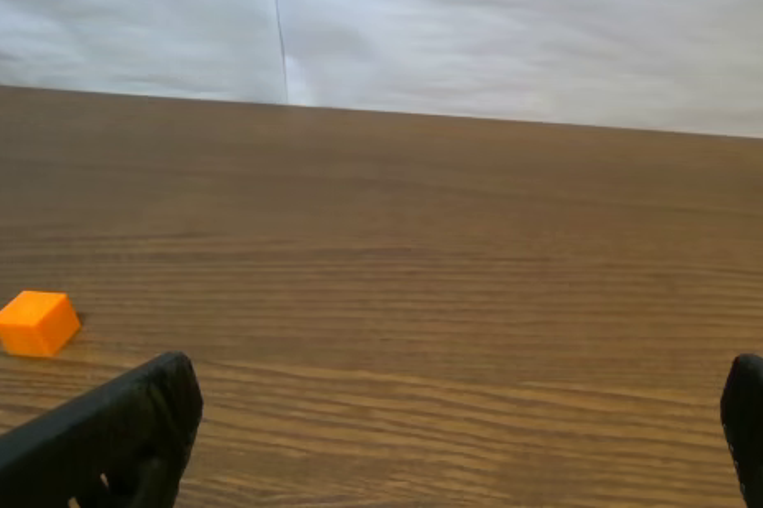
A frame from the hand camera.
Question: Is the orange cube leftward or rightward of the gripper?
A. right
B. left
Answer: B.

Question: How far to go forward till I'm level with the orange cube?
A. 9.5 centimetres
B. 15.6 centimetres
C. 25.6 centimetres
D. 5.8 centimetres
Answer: B.

